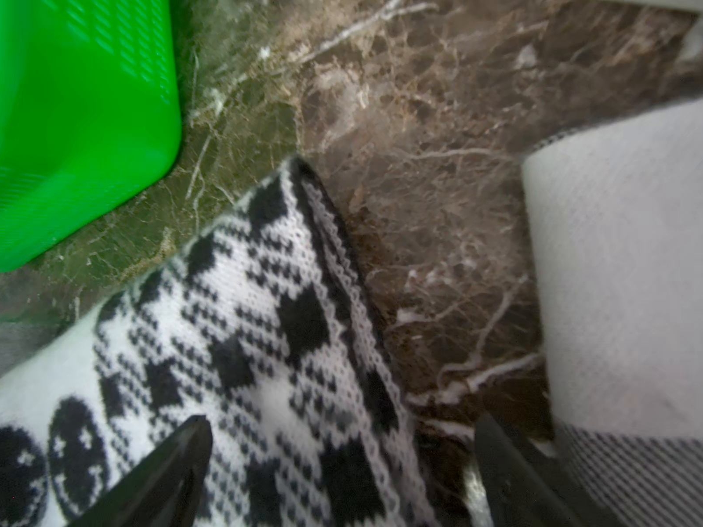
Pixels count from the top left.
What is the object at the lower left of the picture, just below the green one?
A black and white patterned cloth

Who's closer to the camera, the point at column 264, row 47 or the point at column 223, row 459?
the point at column 223, row 459

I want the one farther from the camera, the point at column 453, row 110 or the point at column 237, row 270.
the point at column 453, row 110

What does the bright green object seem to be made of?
It seems to be made of plastic.

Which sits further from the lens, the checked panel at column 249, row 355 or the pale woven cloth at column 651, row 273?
the checked panel

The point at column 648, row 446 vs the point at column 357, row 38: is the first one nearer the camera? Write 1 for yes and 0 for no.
1

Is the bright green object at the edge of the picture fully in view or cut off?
Cut off by the edge

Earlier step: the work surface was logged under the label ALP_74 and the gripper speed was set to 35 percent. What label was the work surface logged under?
ALP_74

